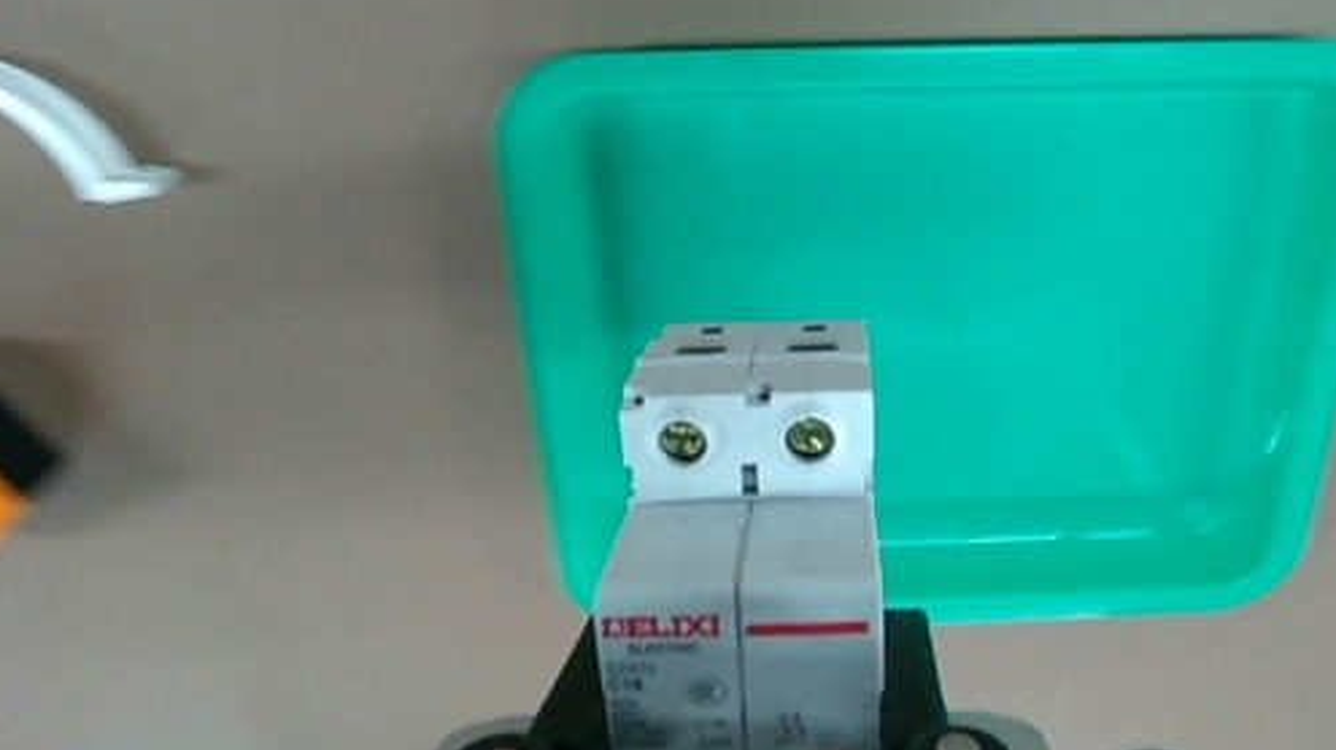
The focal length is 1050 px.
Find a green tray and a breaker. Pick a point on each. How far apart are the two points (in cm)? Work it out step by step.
Green tray: pixel (1102, 246), depth: about 42.6 cm
Breaker: pixel (743, 584), depth: about 12.9 cm
Difference across the image: about 13.4 cm
Depth difference = 42.6 - 12.9 = 29.7 cm
Total distance = sqrt(difference across the image^2 + depth difference^2) = sqrt(13.4^2 + 29.7^2) = 32.6 cm
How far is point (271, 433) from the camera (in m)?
0.452
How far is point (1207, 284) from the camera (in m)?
0.435
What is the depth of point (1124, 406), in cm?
46.0
